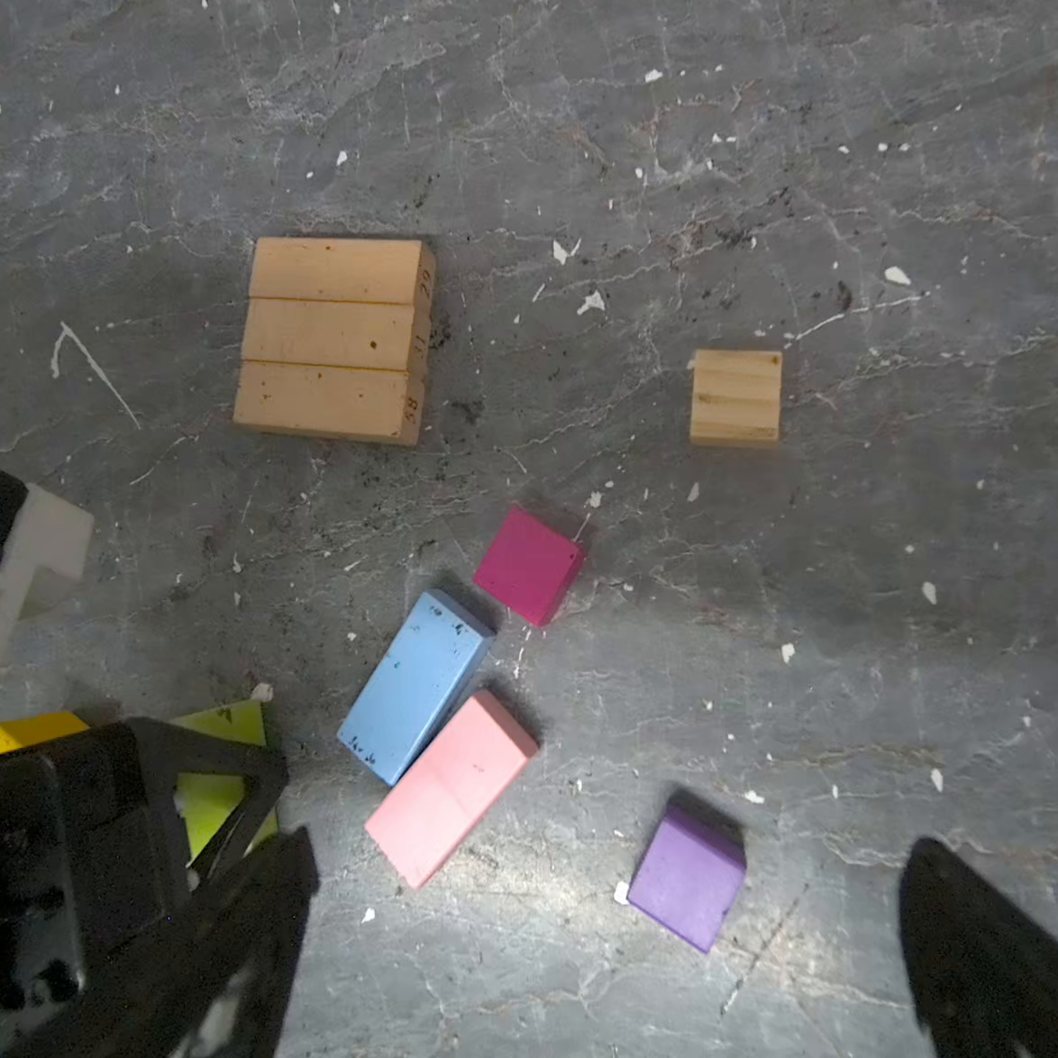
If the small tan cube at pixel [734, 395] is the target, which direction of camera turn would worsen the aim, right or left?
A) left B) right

A)

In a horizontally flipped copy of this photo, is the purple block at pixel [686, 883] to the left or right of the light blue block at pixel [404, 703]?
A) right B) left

B)

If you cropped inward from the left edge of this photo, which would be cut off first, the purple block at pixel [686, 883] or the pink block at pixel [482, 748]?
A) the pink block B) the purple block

A)

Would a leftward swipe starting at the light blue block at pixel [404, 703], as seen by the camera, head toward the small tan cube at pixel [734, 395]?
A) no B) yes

A)

